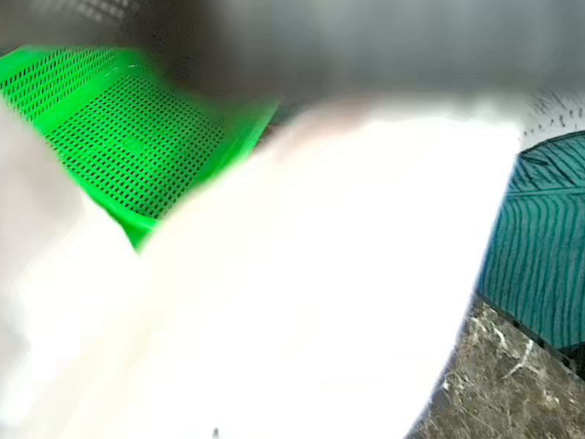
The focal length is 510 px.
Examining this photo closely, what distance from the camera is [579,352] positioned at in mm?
794

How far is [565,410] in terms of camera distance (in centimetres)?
67.2

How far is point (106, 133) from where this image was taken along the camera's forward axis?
1.966 ft

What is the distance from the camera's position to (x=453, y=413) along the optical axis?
0.591m

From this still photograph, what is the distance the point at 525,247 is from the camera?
771mm

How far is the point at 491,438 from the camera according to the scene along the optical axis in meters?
0.594
